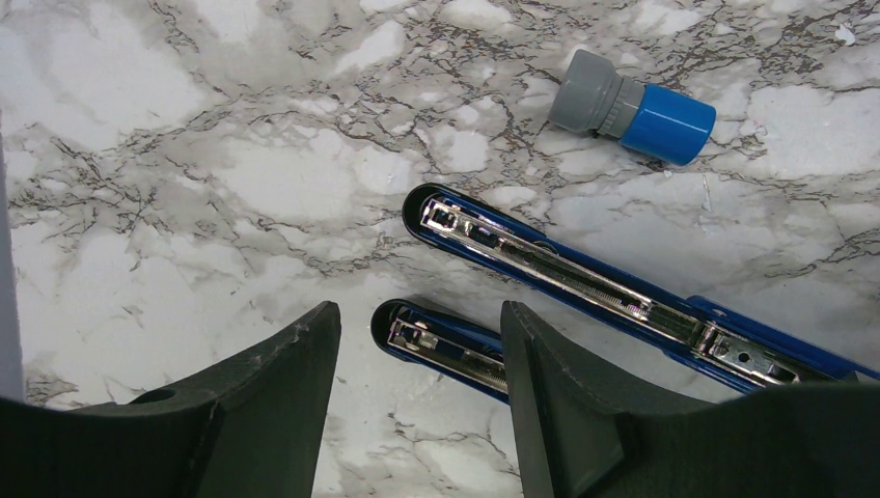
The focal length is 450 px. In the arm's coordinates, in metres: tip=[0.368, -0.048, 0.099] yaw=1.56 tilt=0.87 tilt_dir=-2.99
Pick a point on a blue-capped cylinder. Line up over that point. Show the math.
Blue-capped cylinder: at (661, 123)
Going straight down, the gripper lands at: (458, 288)
Error right in the picture ≈ 0.089 m
Error up in the picture ≈ 0.073 m
Picture right, in the arm's axes = (cos(yaw), sin(yaw)) = (cos(1.56), sin(1.56)) = (0.011, 1.000)
Picture up, in the arm's axes = (-sin(yaw), cos(yaw)) = (-1.000, 0.011)
Move = error right × picture right + error up × picture up = 0.089 × (0.011, 1.000) + 0.073 × (-1.000, 0.011) = (-0.072, 0.090) m
Goal = tip + move = (0.368, -0.048) + (-0.072, 0.090) = (0.296, 0.042) m
Length of the move = √((-0.072)² + 0.090²) = 0.115 m
Already lined up (within 0.02 m)? 0.115 ≥ 0.02, so no
